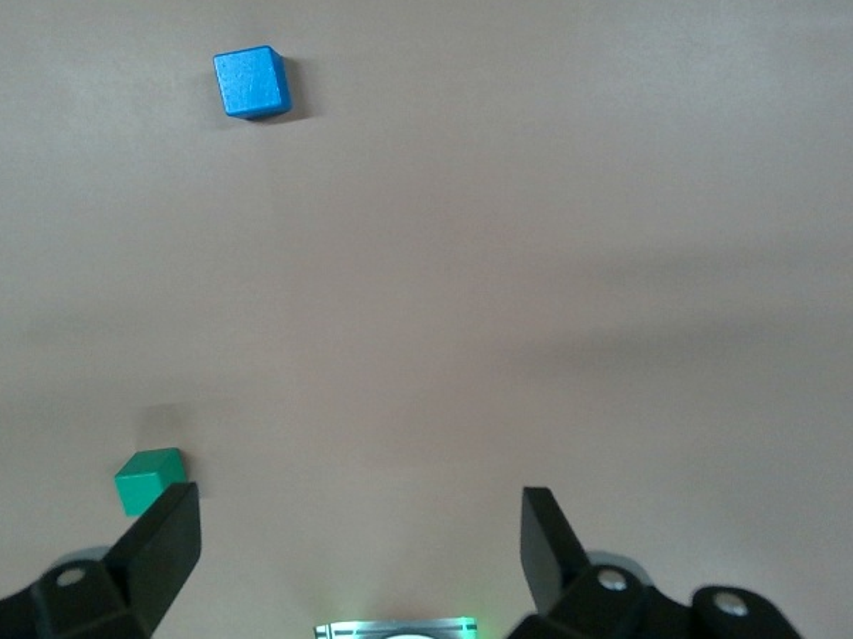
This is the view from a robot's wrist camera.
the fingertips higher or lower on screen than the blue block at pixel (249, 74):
Lower.
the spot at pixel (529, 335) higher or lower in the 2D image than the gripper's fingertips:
Higher.
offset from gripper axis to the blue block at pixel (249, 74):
11 cm left; 21 cm up.
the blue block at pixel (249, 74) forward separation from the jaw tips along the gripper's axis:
32 cm.
